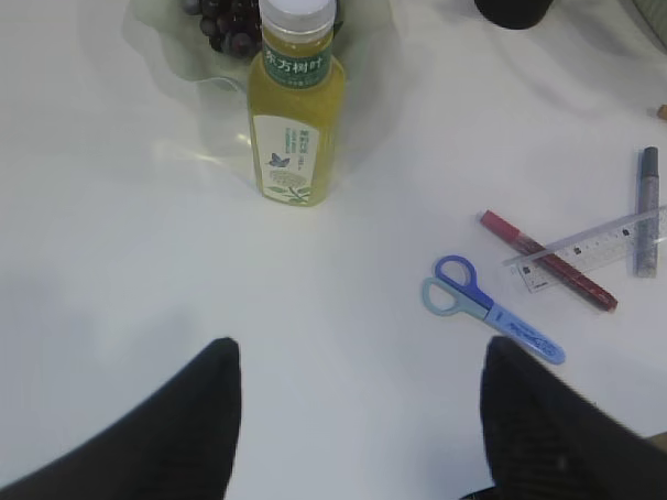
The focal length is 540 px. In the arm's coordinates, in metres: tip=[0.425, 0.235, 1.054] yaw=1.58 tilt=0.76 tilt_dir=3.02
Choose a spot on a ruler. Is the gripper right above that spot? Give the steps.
Ruler: pixel (608, 243)
Going straight down, the gripper lands at: (305, 425)
Gap right in the picture ~ 0.250 m
Gap up in the picture ~ 0.151 m
Picture right, in the arm's axes = (cos(yaw), sin(yaw)) = (cos(1.58), sin(1.58)) = (-0.009, 1.000)
Picture up, in the arm's axes = (-sin(yaw), cos(yaw)) = (-1.000, -0.009)
Move = gap right * picture right + gap up * picture up = 0.250 * (-0.009, 1.000) + 0.151 * (-1.000, -0.009) = (-0.153, 0.249) m
Goal = tip + move = (0.425, 0.235) + (-0.153, 0.249) = (0.272, 0.484) m
Distance to move = sqrt((-0.153)**2 + 0.249**2) = 0.292 m
Lined up (within 0.02 m)? 0.292 >= 0.02, so no
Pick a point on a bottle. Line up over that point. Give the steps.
Bottle: pixel (297, 78)
Going straight down, the gripper lands at: (305, 425)
Gap right in the picture ~ -0.020 m
Gap up in the picture ~ 0.185 m
Picture right, in the arm's axes = (cos(yaw), sin(yaw)) = (cos(1.58), sin(1.58)) = (-0.009, 1.000)
Picture up, in the arm's axes = (-sin(yaw), cos(yaw)) = (-1.000, -0.009)
Move = gap right * picture right + gap up * picture up = -0.020 * (-0.009, 1.000) + 0.185 * (-1.000, -0.009) = (-0.185, -0.022) m
Goal = tip + move = (0.425, 0.235) + (-0.185, -0.022) = (0.240, 0.213) m
Distance to move = sqrt((-0.185)**2 + (-0.022)**2) = 0.186 m
Lined up to begin with (within 0.02 m)? 0.186 >= 0.02, so no
